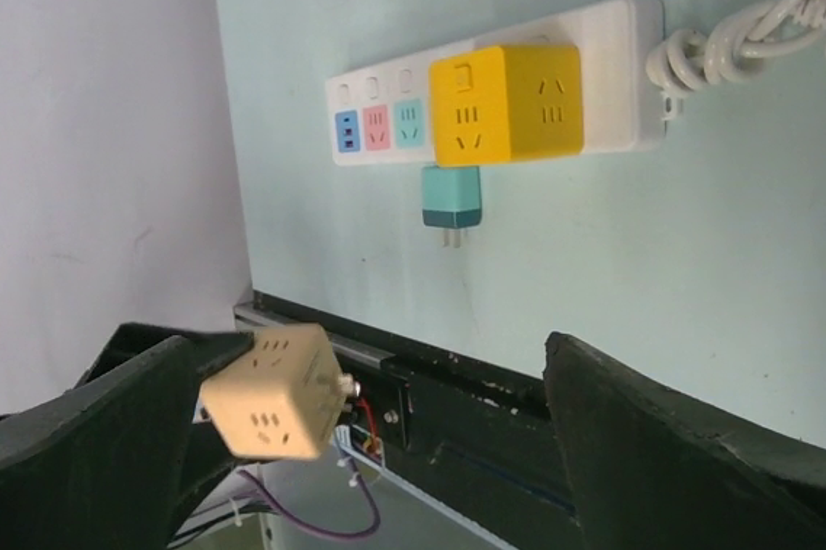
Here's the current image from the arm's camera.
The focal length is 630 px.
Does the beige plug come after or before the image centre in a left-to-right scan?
Before.
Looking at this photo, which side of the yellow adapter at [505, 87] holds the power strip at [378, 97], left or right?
Left.
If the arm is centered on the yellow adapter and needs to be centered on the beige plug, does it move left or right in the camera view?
Left.
